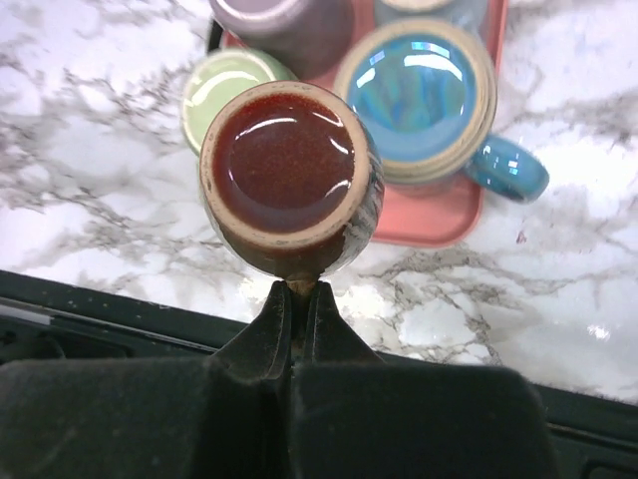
depth from camera for pixel (255, 127)
Answer:
It's 10.4 cm away.
In this image, is pixel (418, 350) over 20 cm away from the camera? Reply YES or NO.
Answer:
YES
Pixel (331, 49) or pixel (231, 187): which one is farther away from the camera?
Answer:
Pixel (331, 49) is farther.
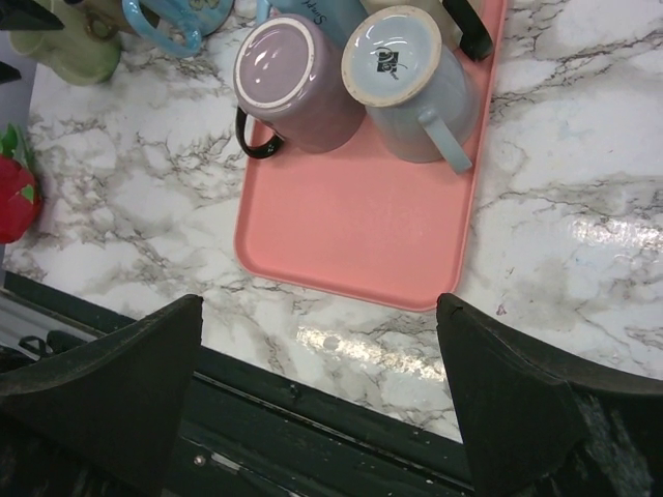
depth from camera for pixel (220, 466)
Answer:
It's 40.8 cm away.
In this image, is pixel (123, 338) over 7.2 cm away from the camera? Reply YES or NO.
Answer:
YES
Pixel (70, 174) or pixel (427, 215): which one is farther away from the camera?
Answer:
Pixel (70, 174) is farther.
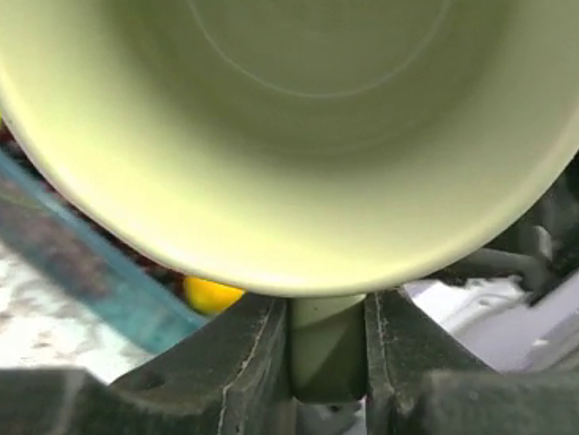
depth from camera for pixel (412, 144)
Answer:
It's 13.0 cm away.
In this image, is pixel (154, 121) over 8 cm away from the camera? Reply YES or NO.
Answer:
YES
Pixel (7, 30) or pixel (2, 179): which one is farther away from the camera?
Answer:
Pixel (2, 179) is farther.
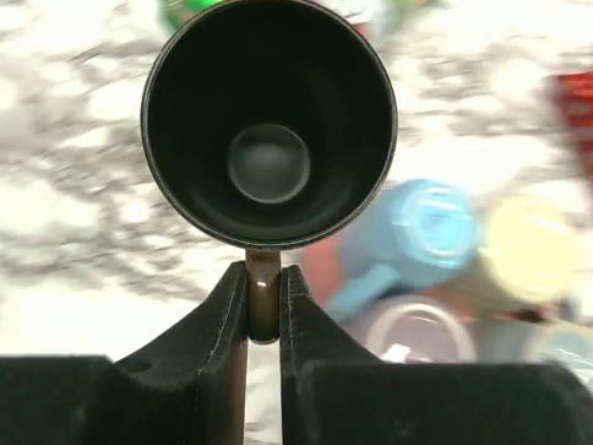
depth from camera for pixel (142, 195)
Answer:
It's 38.8 cm away.
In this image, is pixel (217, 248) over 20 cm away from the camera? Reply YES or NO.
Answer:
YES
Pixel (540, 150) or pixel (77, 238): which one is farther away from the camera?
Answer:
Pixel (540, 150) is farther.
